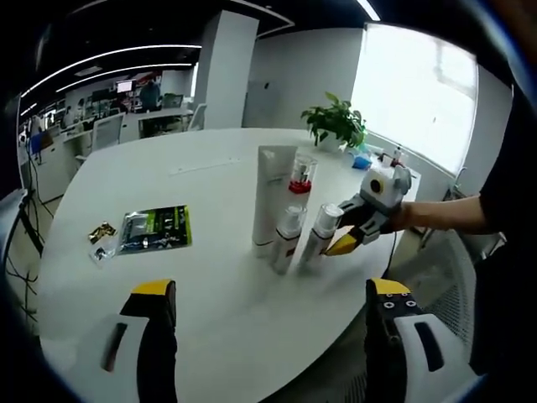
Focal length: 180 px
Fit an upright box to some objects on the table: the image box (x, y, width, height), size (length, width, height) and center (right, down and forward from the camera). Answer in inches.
- white squeeze tube: [269, 205, 37, 70]; [1.2, 0.8, 4.8]; [0.9, 2.5, 9.6] in

